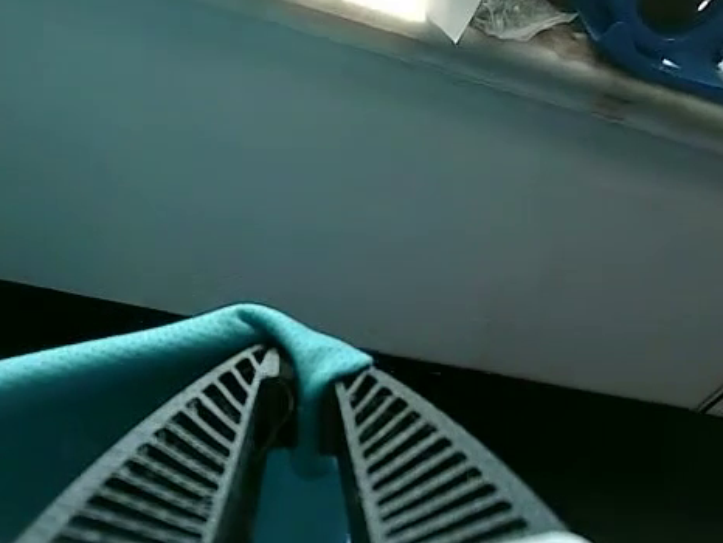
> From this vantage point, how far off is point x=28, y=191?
approximately 44.6 centimetres
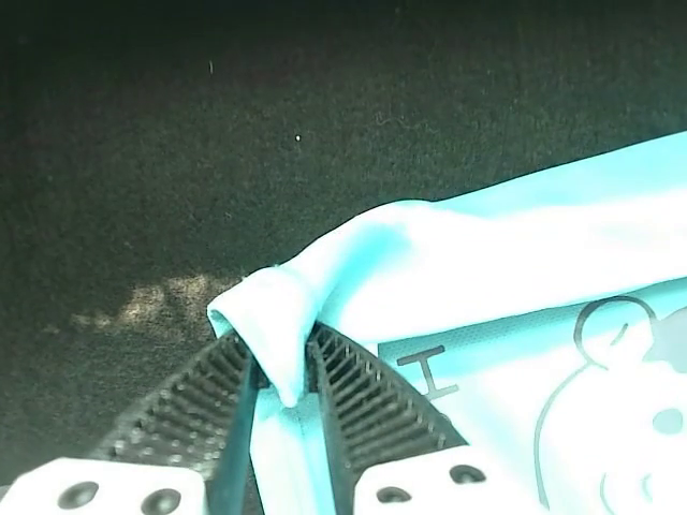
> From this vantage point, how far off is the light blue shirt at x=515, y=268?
approximately 14.1 centimetres
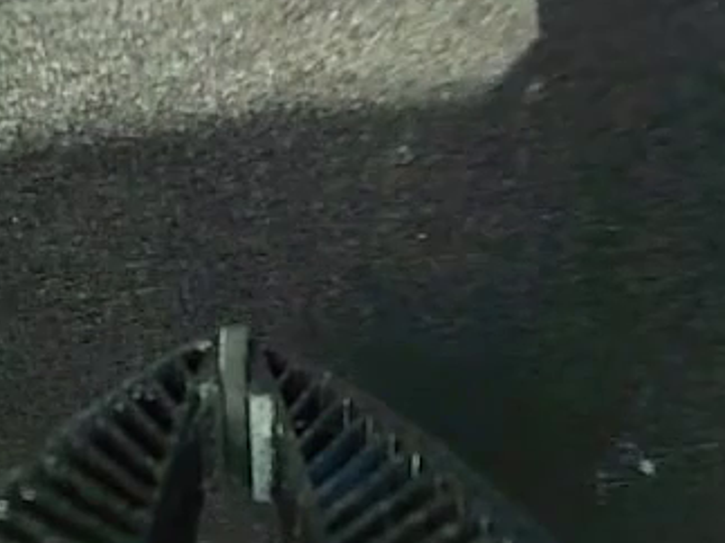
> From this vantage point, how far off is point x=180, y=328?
approximately 17.3 centimetres
